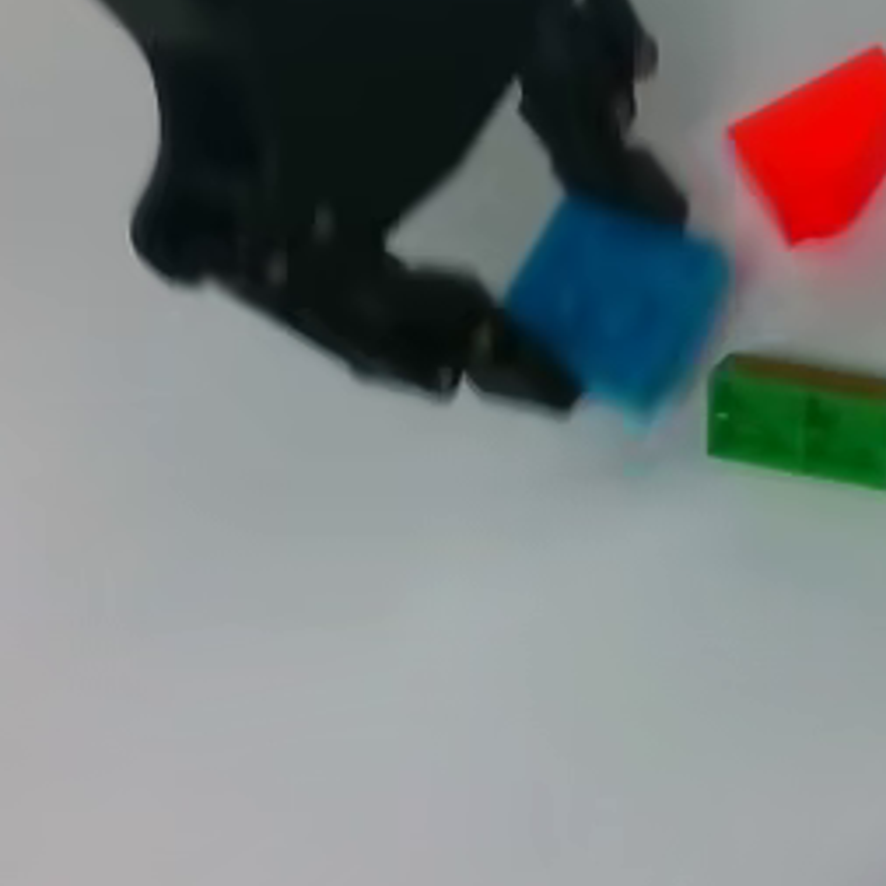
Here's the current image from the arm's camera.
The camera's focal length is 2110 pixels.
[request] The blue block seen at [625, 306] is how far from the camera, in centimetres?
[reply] The blue block seen at [625, 306] sits about 34.9 cm away.
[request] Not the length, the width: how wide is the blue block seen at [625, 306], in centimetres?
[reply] Roughly 3.3 cm.
